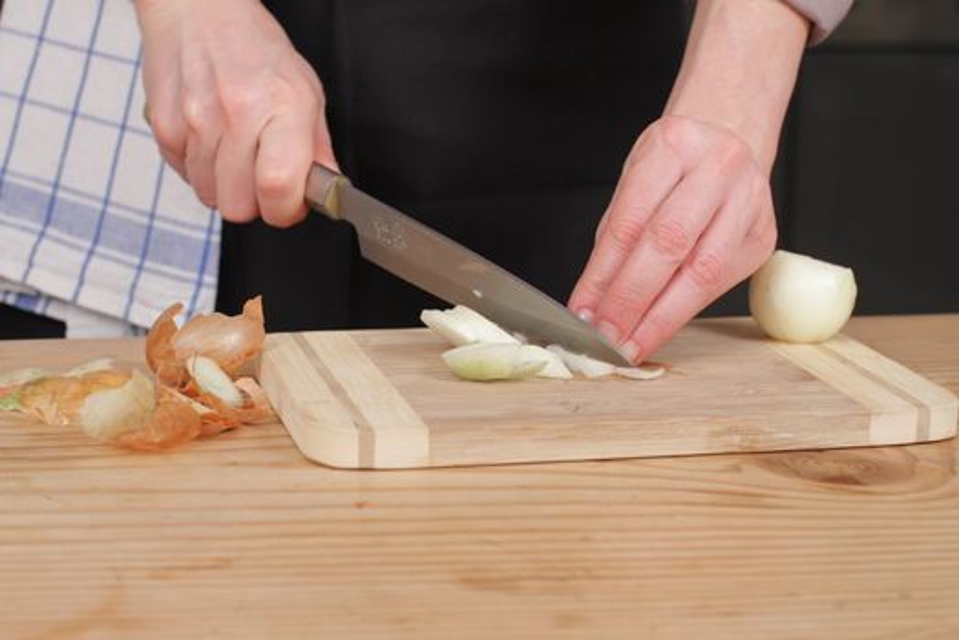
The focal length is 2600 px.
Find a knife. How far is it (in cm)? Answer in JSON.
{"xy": [450, 267], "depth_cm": 137.6}
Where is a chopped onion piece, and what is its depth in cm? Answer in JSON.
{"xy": [495, 361], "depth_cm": 132.2}
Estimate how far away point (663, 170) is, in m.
1.383
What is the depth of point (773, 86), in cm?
143.1
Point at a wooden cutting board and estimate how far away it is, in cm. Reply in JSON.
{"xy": [583, 412], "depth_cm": 127.6}
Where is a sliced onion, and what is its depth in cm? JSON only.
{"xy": [800, 297], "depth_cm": 142.2}
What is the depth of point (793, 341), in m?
1.427
